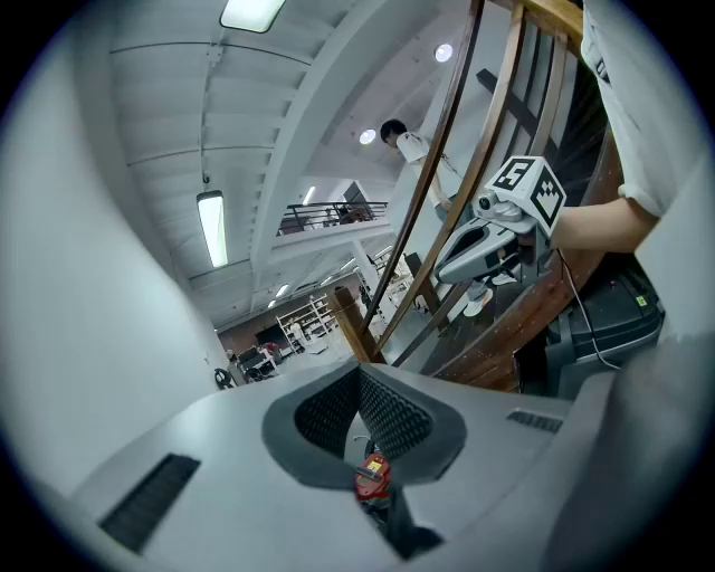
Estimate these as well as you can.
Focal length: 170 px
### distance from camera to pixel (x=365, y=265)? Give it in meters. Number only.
4.26

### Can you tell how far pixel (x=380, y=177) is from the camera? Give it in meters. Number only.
5.66

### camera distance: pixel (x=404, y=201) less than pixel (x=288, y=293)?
yes

